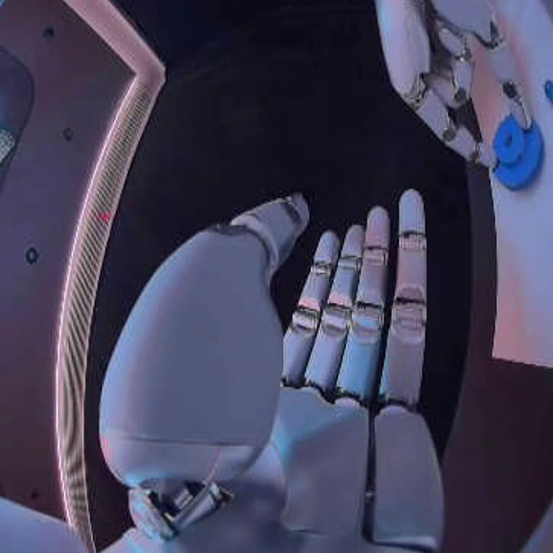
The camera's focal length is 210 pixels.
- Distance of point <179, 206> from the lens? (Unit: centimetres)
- Roughly 78.4 cm.
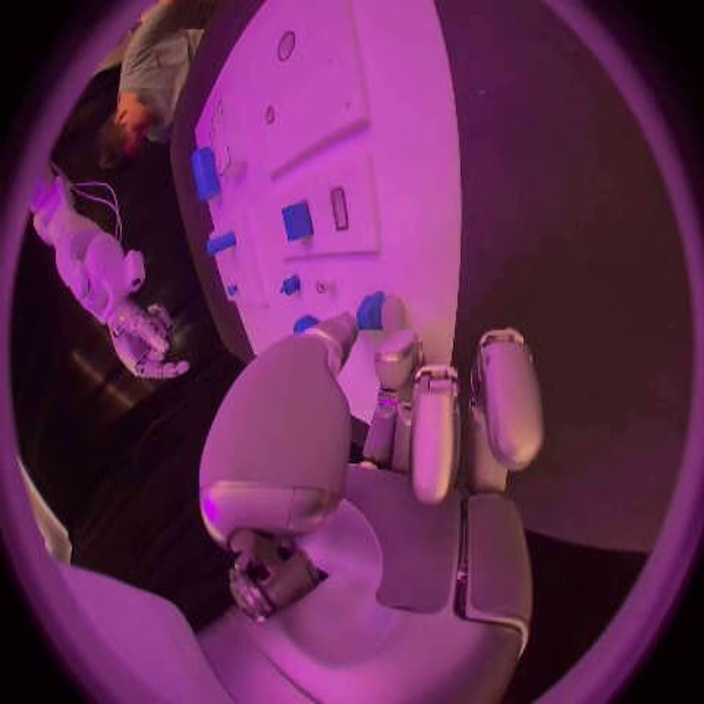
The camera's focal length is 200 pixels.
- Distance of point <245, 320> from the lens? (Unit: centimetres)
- Roughly 35.2 cm.
